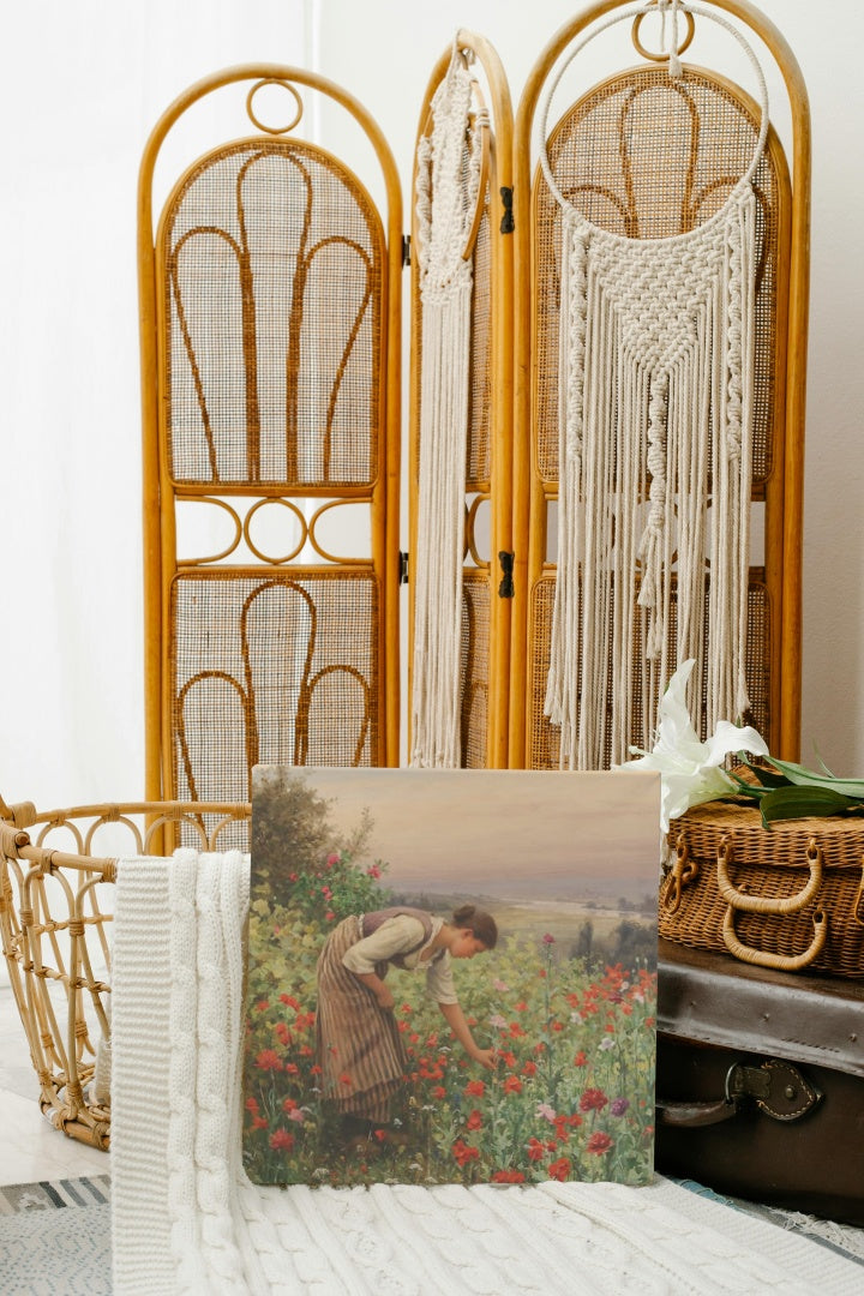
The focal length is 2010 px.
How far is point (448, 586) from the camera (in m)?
3.195
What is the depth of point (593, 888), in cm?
235.9
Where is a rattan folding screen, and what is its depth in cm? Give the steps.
Position in the image: (268, 449)
Endpoints: (247, 796), (274, 65)
Size in pixels = sqrt((274 - 247)^2 + (796 - 65)^2) = 731 px
Actual size ≈ 120.8 cm
Depth = focal length * actual size / size in pixels = 2010 * 120.8 / 731 = 332.2 cm
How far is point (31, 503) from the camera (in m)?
3.816
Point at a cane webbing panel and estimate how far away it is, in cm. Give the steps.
Position in the image: (654, 196)
Endpoints: (553, 480), (666, 71)
Size in pixels = sqrt((666 - 553)^2 + (480 - 71)^2) = 424 px
Actual size ≈ 61.7 cm
Depth = focal length * actual size / size in pixels = 2010 * 61.7 / 424 = 292.5 cm
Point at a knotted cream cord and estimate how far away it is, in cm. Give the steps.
Position in the image: (442, 411)
Endpoints: (432, 763), (457, 53)
Size in pixels = sqrt((457 - 432)^2 + (763 - 53)^2) = 710 px
Actual size ≈ 113.2 cm
Depth = focal length * actual size / size in pixels = 2010 * 113.2 / 710 = 320.5 cm
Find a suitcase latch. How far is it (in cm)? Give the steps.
Position in the image: (772, 1089)
Endpoints: (726, 1078), (820, 1101)
Size in pixels = sqrt((820 - 726)^2 + (1101 - 1078)^2) = 97 px
Actual size ≈ 11.4 cm
Depth = focal length * actual size / size in pixels = 2010 * 11.4 / 97 = 236.2 cm
